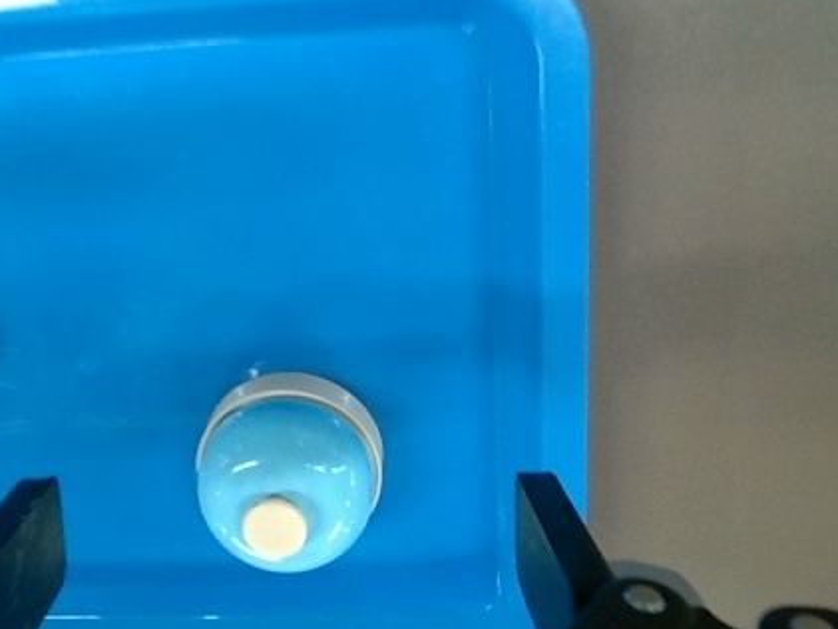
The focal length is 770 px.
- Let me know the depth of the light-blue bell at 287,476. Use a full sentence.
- Along the camera's viewing axis, the light-blue bell at 287,476 is 240 mm out.
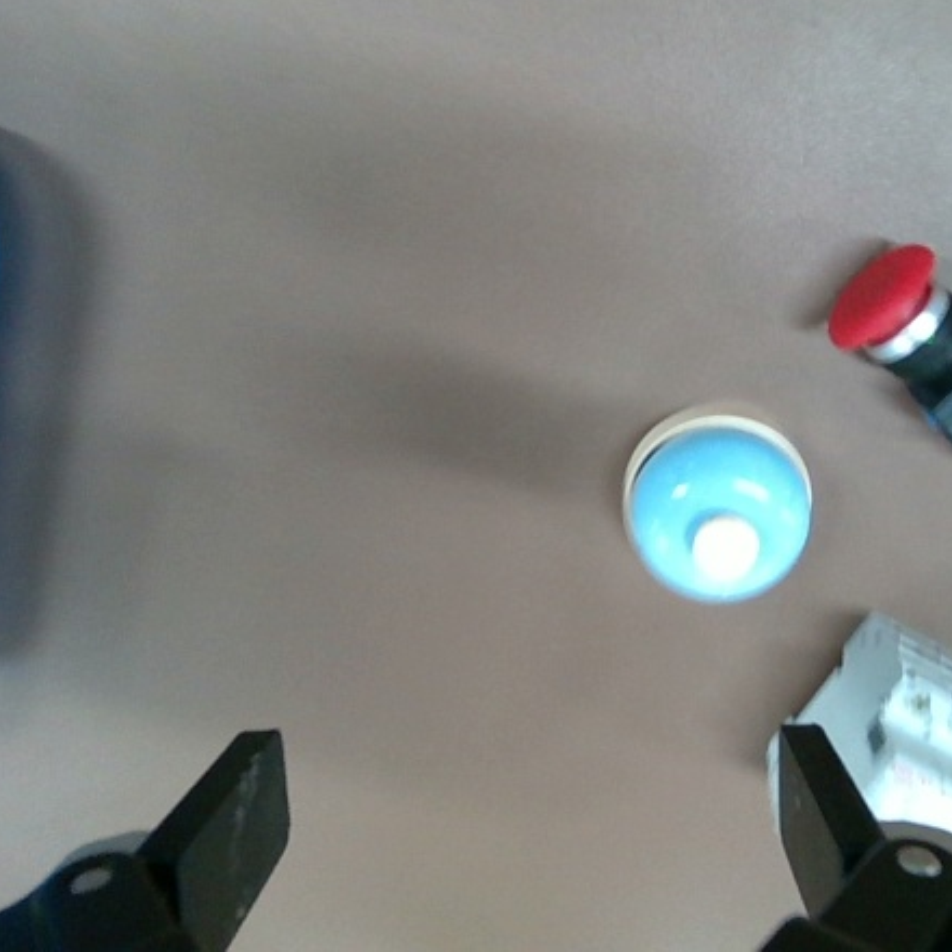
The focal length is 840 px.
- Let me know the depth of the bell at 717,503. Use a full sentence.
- Along the camera's viewing axis, the bell at 717,503 is 257 mm out.
